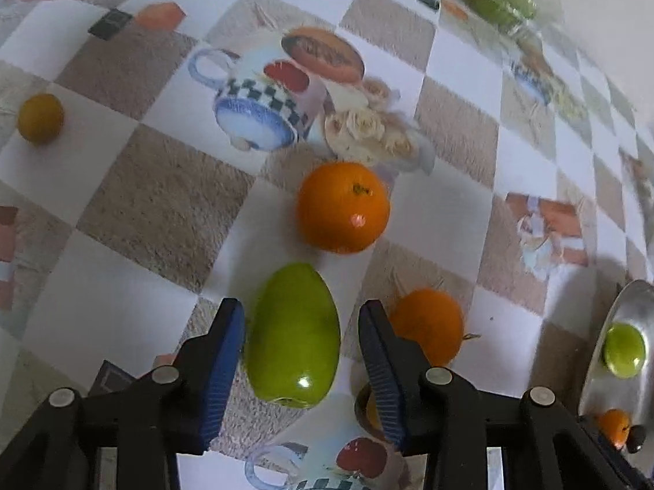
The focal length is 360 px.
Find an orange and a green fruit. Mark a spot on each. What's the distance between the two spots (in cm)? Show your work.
Orange: at (344, 207), depth ≈ 13.9 cm
Green fruit: at (293, 328), depth ≈ 11.0 cm
Difference across the image ≈ 4.4 cm
Depth difference = 13.9 - 11.0 = 2.9 cm
Straight-line distance = √(difference across the image² + depth difference²) = √(4.4² + 2.9²) = 5.3 cm
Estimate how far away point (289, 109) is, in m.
0.182
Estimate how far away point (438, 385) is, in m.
0.071
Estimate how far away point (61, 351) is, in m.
0.121
